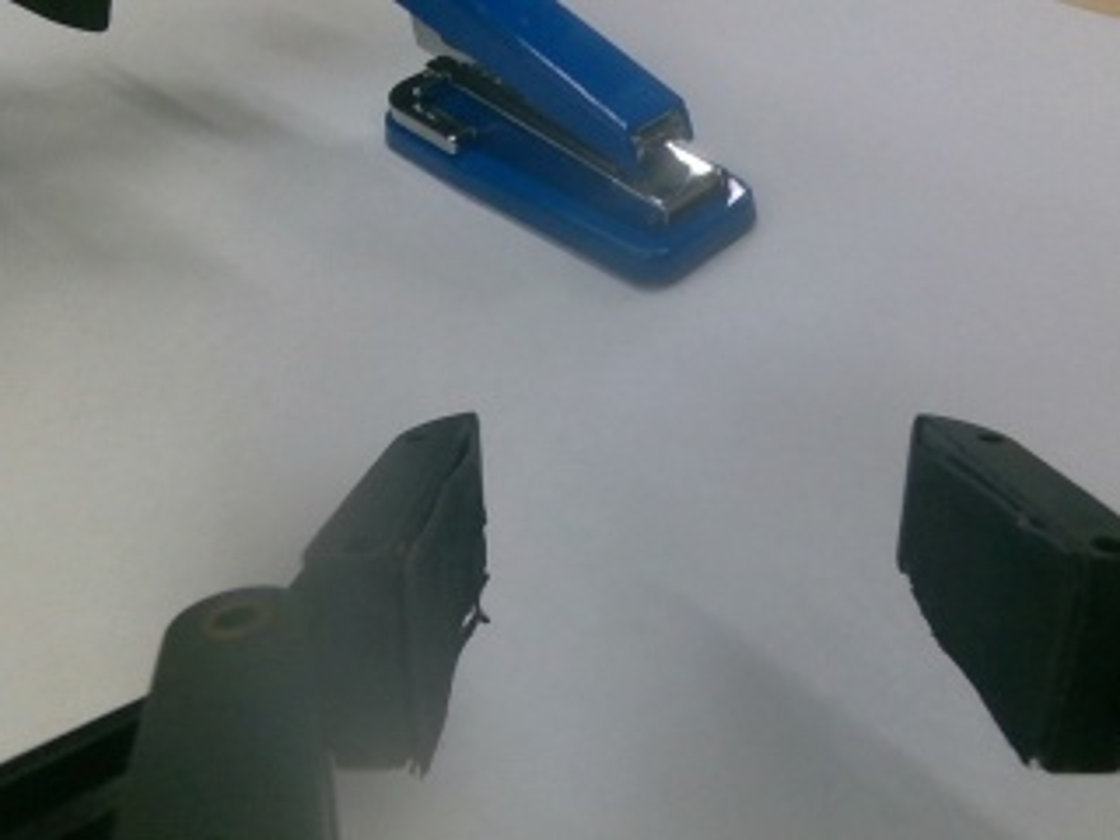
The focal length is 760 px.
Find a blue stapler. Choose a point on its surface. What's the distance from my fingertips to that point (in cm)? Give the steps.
Where the fingertips would meet: pixel (685, 463), depth ≈ 11.2 cm
Blue stapler: pixel (537, 117), depth ≈ 22.7 cm
Forward = object depth - fingertip depth = 22.7 - 11.2 = 11.5 cm
Right of the fingertips ≈ -3.5 cm
Down from the fingertips ≈ -9.7 cm
Straight-line distance = √(forward² + right² + down²) = √(11.5² + (-3.5)² + (-9.7)²) = 15.4 cm
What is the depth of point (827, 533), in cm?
15.8
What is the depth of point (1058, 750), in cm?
7.1
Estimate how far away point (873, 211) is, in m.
0.230
